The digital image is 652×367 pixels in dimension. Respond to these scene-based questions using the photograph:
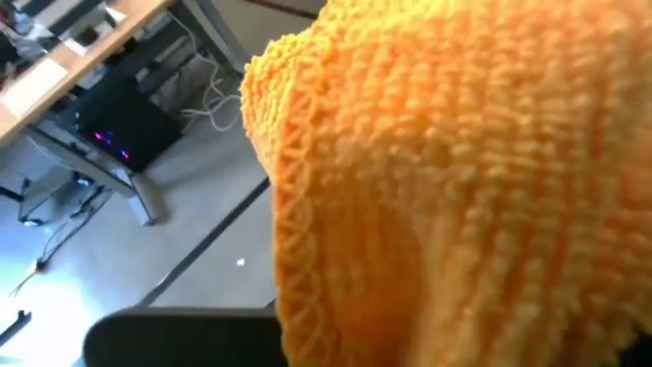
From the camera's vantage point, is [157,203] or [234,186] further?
[157,203]

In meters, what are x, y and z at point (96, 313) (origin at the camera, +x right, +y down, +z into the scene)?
(-1.343, 0.734, 1.887)

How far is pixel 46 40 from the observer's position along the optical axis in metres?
1.852

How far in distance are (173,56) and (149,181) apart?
0.908 m

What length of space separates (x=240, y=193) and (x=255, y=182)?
0.341ft

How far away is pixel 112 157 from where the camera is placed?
2.280m

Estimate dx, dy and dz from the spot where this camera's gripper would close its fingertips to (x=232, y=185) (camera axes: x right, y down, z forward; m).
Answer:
(-0.580, -0.028, 1.854)

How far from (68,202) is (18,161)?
0.706 metres

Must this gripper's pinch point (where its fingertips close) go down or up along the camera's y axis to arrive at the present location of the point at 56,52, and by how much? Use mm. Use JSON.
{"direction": "up", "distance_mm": 733}

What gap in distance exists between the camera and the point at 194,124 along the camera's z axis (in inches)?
98.12

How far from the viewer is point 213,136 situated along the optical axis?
2306 mm

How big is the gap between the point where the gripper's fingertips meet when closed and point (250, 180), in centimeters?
187.2

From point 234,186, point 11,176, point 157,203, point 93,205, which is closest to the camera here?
point 234,186

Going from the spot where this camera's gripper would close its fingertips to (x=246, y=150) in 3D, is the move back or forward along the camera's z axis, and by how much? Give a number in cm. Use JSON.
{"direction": "forward", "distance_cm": 197.0}

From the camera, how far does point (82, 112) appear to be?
205.4cm

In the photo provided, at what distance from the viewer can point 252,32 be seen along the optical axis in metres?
2.728

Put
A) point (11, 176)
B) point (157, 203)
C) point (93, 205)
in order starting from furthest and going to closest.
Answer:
point (11, 176), point (93, 205), point (157, 203)

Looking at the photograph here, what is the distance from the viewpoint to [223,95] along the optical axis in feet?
8.080

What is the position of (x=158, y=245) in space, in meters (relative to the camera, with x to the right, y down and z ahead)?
(-1.019, 0.351, 1.964)

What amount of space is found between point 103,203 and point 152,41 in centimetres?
123.9

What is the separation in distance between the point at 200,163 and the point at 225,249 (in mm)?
745

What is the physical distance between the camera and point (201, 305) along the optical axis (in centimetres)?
161.4

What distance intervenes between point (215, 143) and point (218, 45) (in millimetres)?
797

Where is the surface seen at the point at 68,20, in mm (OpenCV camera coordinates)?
(-1401, -893, 1760)

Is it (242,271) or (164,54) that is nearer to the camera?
(242,271)

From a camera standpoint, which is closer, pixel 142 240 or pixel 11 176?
pixel 142 240

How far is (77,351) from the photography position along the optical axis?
1794mm
